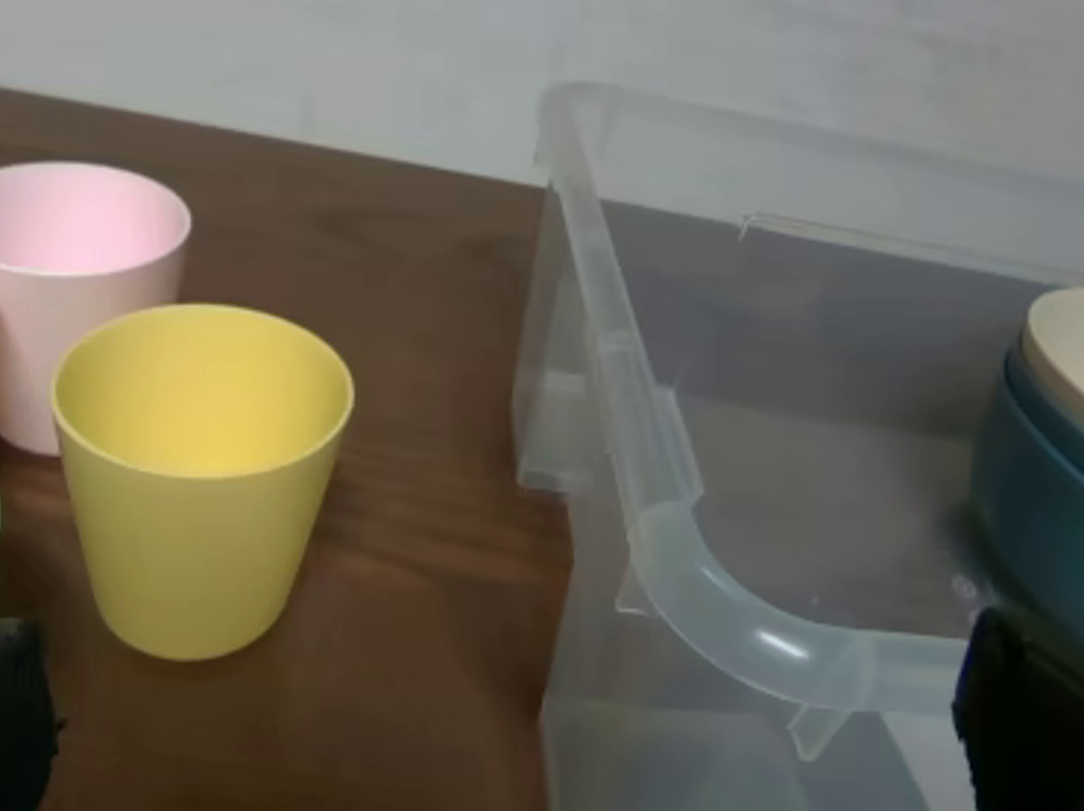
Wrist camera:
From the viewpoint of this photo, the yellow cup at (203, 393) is 292 mm away.
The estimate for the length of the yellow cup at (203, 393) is 100 mm.
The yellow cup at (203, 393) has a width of 67 mm.
